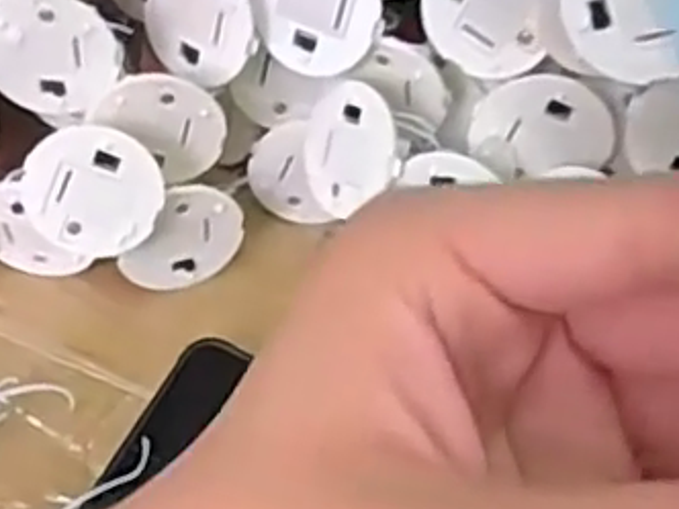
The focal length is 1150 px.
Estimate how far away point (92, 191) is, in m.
0.319
